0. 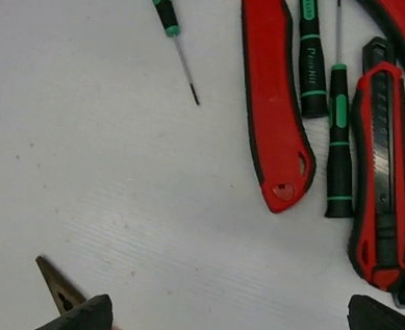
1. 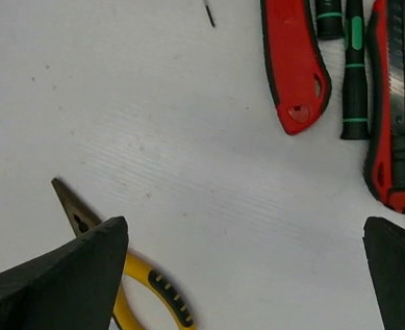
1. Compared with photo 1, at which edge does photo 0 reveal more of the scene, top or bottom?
top
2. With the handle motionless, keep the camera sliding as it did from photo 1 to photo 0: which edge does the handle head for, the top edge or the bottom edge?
the bottom edge
